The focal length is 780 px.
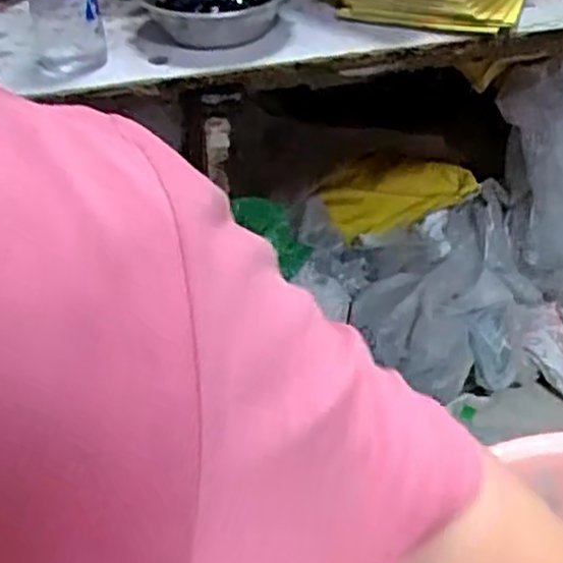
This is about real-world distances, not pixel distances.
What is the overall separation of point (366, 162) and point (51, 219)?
4.938 ft

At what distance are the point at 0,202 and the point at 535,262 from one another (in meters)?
1.379

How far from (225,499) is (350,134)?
4.802ft

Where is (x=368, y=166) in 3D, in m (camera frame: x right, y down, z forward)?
(0.183, -0.244, 1.636)

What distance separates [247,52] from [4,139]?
0.796 metres

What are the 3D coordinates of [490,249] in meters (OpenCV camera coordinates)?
(0.411, -0.062, 1.519)

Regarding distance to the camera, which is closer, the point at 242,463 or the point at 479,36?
the point at 242,463

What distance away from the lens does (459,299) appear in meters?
1.313

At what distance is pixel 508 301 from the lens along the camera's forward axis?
132.1 cm

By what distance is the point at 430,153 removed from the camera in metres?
1.520

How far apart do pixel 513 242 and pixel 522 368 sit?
9.75 inches

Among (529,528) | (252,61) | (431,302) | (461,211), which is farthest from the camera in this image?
(461,211)

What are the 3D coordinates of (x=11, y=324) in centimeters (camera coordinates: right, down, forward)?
(-5.4, 0.8, 15.7)

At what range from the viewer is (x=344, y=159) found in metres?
1.662

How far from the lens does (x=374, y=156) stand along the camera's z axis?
5.266ft

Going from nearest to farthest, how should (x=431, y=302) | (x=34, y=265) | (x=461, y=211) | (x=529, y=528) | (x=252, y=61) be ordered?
(x=34, y=265) → (x=529, y=528) → (x=252, y=61) → (x=431, y=302) → (x=461, y=211)

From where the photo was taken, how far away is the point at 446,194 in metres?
1.536

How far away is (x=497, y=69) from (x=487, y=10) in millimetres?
650

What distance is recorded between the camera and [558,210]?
54.79 inches

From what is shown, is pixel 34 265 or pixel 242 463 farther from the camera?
pixel 242 463

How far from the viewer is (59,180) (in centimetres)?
17.2

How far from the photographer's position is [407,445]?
29.6 centimetres

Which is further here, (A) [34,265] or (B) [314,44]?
(B) [314,44]
